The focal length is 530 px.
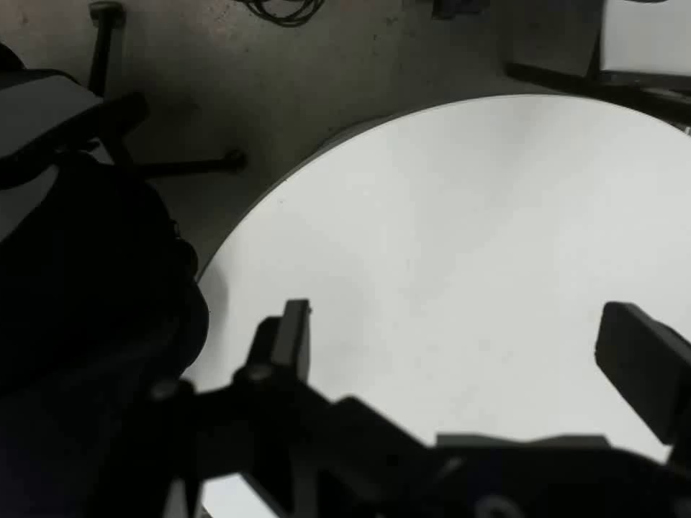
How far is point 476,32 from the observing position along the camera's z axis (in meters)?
1.29

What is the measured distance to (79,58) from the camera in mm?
1258

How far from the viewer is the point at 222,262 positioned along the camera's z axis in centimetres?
62.3

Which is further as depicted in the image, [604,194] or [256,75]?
[256,75]

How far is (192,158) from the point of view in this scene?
1.38m

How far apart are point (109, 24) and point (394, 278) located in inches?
36.99

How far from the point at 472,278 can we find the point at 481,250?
0.04 m

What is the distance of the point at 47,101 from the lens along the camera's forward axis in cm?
77.3

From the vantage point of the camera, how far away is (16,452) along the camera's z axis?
14.33 inches

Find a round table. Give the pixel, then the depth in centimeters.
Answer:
[495,244], 62.7 centimeters

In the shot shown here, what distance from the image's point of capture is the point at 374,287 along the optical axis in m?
0.65

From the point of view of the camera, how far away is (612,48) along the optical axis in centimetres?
89.7

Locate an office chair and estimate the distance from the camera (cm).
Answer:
[0, 129], 63.6 cm

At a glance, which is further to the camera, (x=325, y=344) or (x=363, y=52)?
(x=363, y=52)

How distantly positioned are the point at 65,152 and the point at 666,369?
76.0 cm

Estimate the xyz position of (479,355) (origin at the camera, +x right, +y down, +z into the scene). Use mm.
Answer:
(178, 129, 701)

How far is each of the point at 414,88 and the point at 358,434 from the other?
134.7 cm

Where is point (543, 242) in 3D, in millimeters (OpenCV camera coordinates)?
(237, -19, 630)
